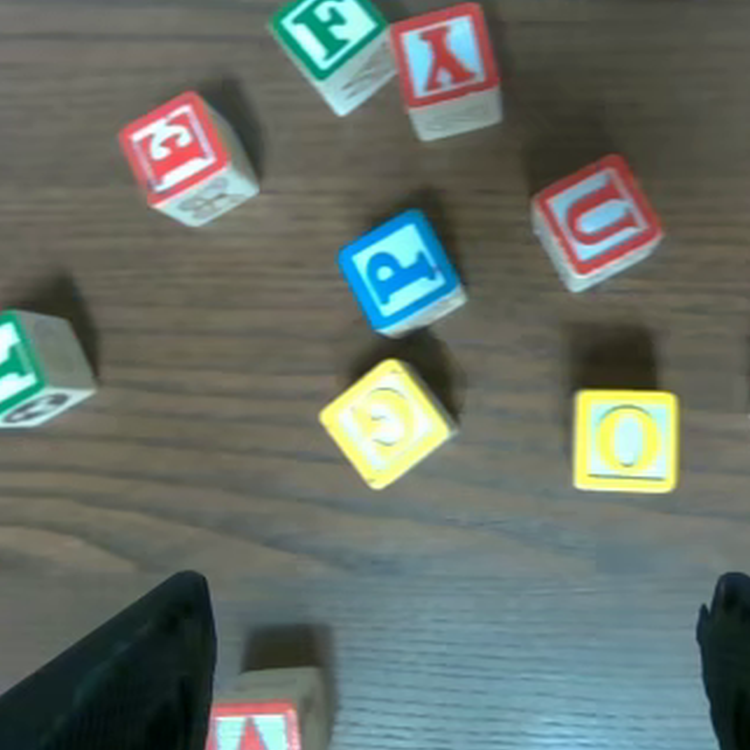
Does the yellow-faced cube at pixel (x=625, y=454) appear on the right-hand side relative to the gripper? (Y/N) Y
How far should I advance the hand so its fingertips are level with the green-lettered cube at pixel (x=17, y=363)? It's 15.0 cm.
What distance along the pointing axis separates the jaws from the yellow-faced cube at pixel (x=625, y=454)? 11.8 cm forward.
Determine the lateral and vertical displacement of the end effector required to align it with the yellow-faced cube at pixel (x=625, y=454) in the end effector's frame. You'd move 5.2 cm right and 5.5 cm down.
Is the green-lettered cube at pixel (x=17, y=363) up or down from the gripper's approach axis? Go down.
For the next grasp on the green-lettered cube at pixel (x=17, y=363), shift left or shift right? Left, no doubt.
